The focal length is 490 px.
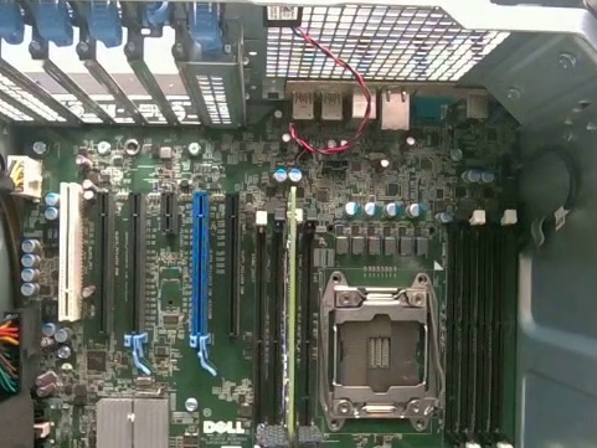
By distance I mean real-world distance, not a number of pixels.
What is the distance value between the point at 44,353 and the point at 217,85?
0.20 m

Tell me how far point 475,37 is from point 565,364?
0.603 ft

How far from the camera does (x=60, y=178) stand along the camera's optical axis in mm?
310

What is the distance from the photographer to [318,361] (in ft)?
1.03

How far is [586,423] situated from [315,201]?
0.20 m

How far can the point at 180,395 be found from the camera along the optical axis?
0.31 metres

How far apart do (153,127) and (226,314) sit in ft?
0.43

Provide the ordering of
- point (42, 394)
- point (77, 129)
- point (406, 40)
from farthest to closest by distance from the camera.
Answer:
point (77, 129) → point (42, 394) → point (406, 40)

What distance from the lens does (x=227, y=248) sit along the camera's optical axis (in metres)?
0.31

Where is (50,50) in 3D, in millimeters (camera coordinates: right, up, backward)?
(-107, 75, -208)

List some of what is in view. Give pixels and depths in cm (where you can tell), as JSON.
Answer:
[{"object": "empty processor socket", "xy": [377, 350], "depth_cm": 31.7}, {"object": "ram", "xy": [292, 314]}]

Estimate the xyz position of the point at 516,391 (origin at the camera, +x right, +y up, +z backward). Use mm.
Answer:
(144, -111, -323)

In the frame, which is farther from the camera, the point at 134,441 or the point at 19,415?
the point at 134,441

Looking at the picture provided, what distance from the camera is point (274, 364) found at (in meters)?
0.31

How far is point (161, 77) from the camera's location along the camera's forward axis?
0.23 m

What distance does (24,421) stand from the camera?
263 mm

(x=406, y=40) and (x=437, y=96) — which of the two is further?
(x=437, y=96)

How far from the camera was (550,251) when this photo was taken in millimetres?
303
